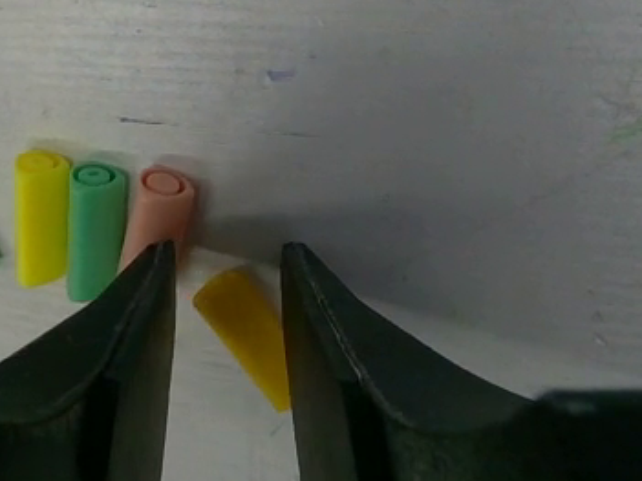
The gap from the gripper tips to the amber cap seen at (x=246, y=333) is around one inch.
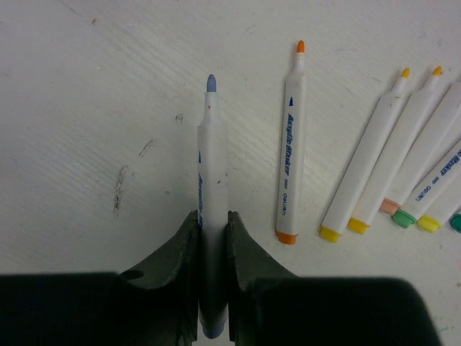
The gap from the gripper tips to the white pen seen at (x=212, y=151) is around two inches.
